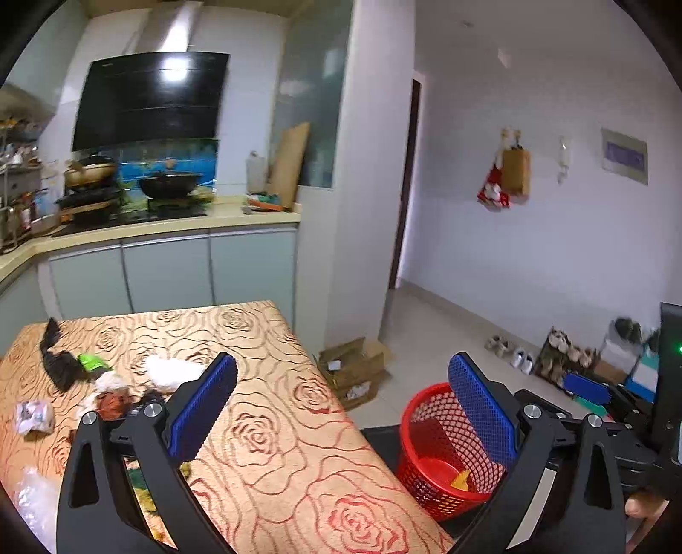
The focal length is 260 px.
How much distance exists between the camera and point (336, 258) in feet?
3.114

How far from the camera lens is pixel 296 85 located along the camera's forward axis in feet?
3.375

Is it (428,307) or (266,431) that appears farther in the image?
(428,307)

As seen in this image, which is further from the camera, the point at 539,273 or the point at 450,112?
the point at 450,112

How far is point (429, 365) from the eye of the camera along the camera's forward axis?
4.720 feet

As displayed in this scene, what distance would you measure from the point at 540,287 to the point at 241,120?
218.6 cm

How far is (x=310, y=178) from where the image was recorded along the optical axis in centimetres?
100.9

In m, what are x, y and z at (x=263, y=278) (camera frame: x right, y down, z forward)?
(-0.332, -0.023, 1.098)

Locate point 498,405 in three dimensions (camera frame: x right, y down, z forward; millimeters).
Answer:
(53, 41, 70)

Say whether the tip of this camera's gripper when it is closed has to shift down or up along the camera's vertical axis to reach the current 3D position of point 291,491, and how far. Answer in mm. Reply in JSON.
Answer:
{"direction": "down", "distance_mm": 159}

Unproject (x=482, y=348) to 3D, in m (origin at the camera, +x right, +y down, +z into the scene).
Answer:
(0.992, 0.458, 1.610)

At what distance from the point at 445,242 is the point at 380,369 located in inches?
55.40

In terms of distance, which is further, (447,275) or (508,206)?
(447,275)

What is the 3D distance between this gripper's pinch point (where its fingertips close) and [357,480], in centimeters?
17.5

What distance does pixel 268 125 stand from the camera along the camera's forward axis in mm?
1330

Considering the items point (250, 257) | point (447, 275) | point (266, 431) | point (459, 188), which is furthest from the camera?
point (447, 275)

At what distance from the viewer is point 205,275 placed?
3.093 ft

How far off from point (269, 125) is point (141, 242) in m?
1.033

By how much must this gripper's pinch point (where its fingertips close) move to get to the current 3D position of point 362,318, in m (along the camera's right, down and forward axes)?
(0.097, 0.118, 1.020)

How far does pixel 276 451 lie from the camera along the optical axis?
227mm

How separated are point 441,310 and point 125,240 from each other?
86.99 inches

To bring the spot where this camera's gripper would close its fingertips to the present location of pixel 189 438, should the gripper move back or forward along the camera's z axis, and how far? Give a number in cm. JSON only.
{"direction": "back", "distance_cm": 6.9}

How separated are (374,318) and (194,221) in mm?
874

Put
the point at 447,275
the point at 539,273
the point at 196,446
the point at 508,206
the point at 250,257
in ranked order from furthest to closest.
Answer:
the point at 447,275, the point at 508,206, the point at 539,273, the point at 250,257, the point at 196,446

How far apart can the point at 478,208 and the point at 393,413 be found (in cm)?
157.4

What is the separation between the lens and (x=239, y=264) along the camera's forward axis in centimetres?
101.6

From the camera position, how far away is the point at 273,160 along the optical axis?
1.312 m
